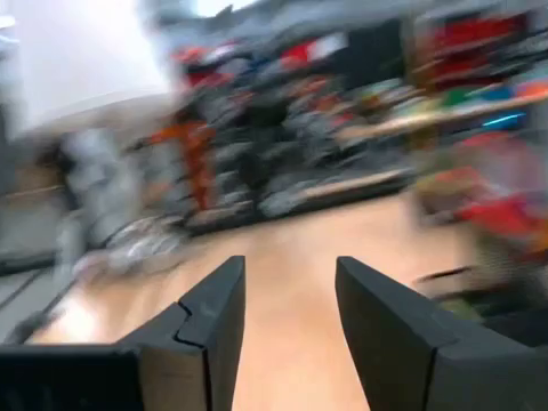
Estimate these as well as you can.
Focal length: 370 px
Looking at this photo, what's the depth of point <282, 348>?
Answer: Approx. 41.0cm
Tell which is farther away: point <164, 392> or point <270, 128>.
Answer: Point <270, 128>
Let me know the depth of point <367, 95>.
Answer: Approx. 299.9cm
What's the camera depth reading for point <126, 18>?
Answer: Approx. 56.2cm
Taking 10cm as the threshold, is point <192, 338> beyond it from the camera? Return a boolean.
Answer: False
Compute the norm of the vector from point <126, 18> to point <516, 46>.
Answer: Approx. 397.0cm
